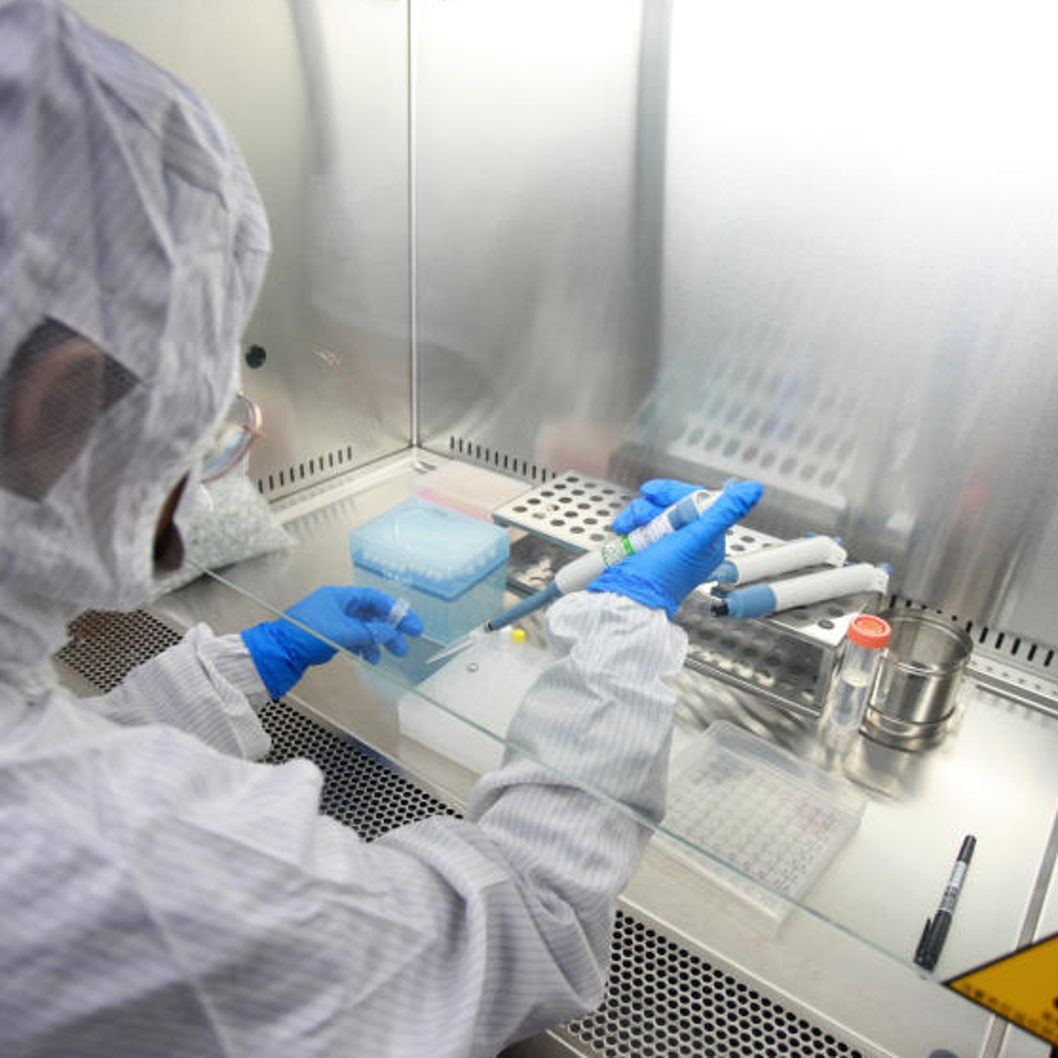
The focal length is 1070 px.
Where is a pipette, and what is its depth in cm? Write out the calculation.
Pixel: (593, 565)
Edges: (434, 656), (722, 492)
Apparent size = sqrt((722 - 434)**2 + (656 - 492)**2) = 331 px
Real size ~ 26.3 cm
Depth = focal length * real size / apparent size = 1070 * 26.3 / 331 = 85.0 cm
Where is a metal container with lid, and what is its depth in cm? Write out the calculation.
Pixel: (916, 680)
Edges: (897, 747), (937, 616)
Apparent size = sqrt((937 - 897)**2 + (747 - 616)**2) = 137 px
Real size ~ 10.3 cm
Depth = focal length * real size / apparent size = 1070 * 10.3 / 137 = 80.4 cm
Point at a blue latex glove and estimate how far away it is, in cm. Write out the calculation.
Pixel: (327, 623)
Edges: (249, 656), (413, 610)
Apparent size = sqrt((413 - 249)**2 + (656 - 610)**2) = 170 px
Real size ~ 13.3 cm
Depth = focal length * real size / apparent size = 1070 * 13.3 / 170 = 83.7 cm
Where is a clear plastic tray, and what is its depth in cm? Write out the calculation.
Pixel: (755, 815)
Edges: (671, 758), (827, 865)
Apparent size = sqrt((827 - 671)**2 + (865 - 758)**2) = 189 px
Real size ~ 13.1 cm
Depth = focal length * real size / apparent size = 1070 * 13.1 / 189 = 74.2 cm
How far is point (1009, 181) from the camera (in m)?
0.786
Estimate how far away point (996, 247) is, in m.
0.806
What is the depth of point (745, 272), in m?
0.923
